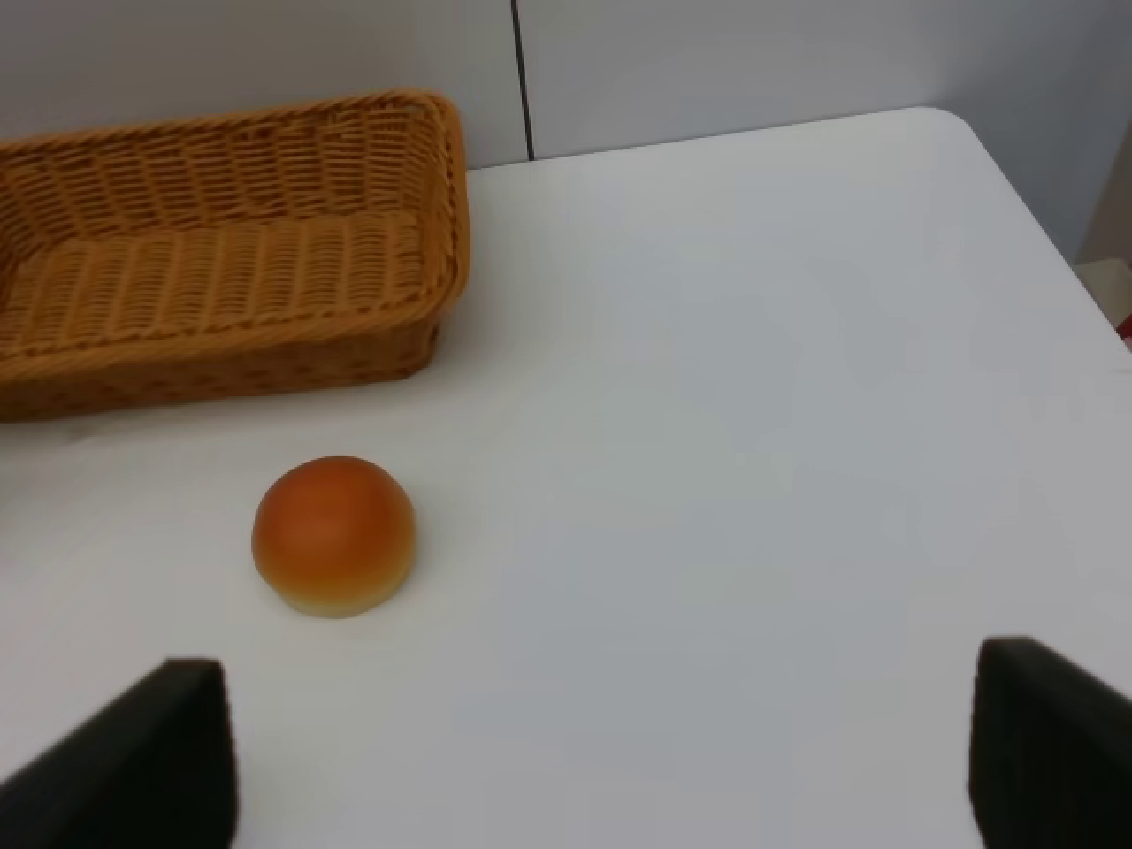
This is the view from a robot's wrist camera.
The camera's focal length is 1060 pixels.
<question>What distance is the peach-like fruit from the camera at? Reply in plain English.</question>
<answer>Roughly 16.6 inches from the viewpoint.</answer>
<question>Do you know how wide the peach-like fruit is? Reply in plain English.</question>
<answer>2.6 inches wide.</answer>
